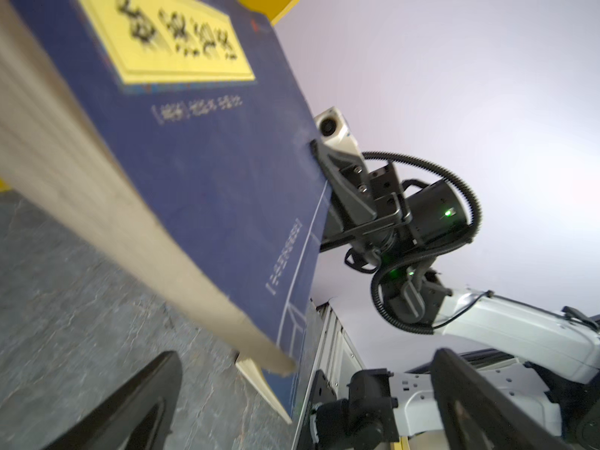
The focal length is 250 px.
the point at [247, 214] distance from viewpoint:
92 millimetres.
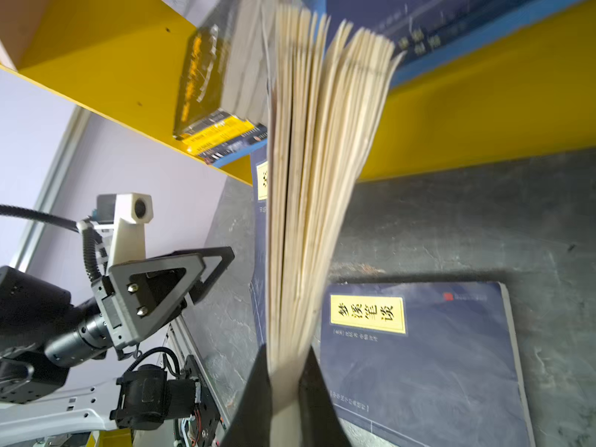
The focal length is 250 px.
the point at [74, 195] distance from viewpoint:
586 millimetres.
